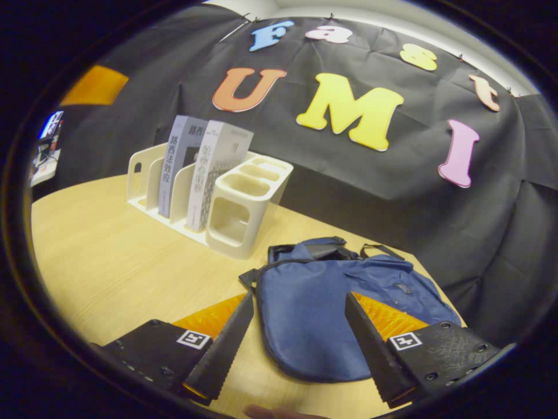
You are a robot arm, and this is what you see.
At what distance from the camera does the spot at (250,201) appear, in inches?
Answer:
I'd say 12.1 in.
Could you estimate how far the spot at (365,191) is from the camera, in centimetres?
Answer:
Approximately 63.4 cm.
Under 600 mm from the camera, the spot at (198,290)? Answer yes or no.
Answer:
yes
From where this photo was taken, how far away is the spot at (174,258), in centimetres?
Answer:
About 29.9 cm.
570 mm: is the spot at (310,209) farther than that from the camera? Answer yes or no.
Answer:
yes
